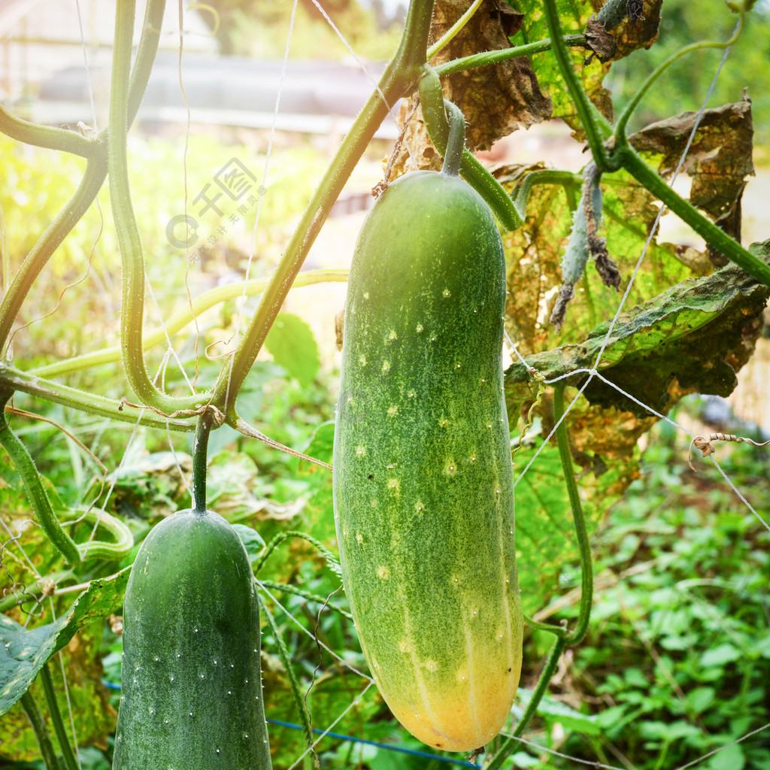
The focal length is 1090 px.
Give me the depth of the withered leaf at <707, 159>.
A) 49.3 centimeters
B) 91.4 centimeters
A
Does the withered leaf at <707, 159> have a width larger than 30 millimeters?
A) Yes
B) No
A
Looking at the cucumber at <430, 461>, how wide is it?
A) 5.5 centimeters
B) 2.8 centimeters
A
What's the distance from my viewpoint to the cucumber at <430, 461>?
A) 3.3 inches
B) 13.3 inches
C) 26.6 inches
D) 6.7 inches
B
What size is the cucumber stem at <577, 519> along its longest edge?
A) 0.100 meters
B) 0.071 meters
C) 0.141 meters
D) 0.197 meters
A
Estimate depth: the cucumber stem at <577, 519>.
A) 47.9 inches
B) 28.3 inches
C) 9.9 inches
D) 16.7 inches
D
